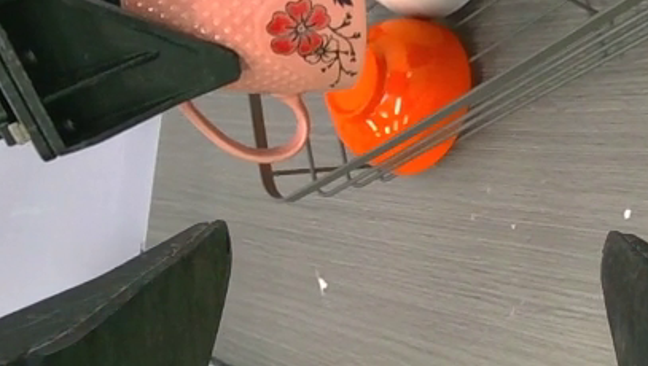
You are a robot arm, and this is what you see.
Along the camera's viewing axis, point (433, 269) is 0.49m out.
In this image, the depth of point (581, 268) is roughly 0.40m.
Between point (577, 330) and point (198, 336), the one more in the foreground is point (198, 336).
Of the two, point (102, 233) and point (626, 355), the farther is point (102, 233).
Measured in 3D, the distance from point (182, 338) to point (433, 269) is 0.38m.
Point (182, 338) sits 0.13m from the camera.
The segment joining point (102, 233) and point (581, 268) has a length of 0.65m.
distance from point (626, 355) to point (198, 336) is roughly 0.08m
